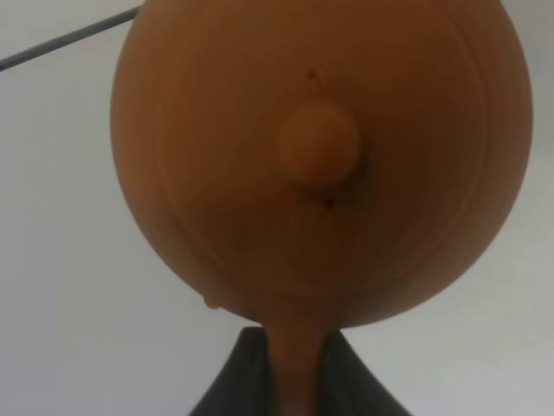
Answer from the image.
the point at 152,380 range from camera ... 11.7 inches
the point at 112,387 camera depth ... 11.8 inches
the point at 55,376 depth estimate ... 11.8 inches
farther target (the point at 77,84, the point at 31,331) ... the point at 31,331
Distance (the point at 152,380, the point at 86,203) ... 4.4 inches
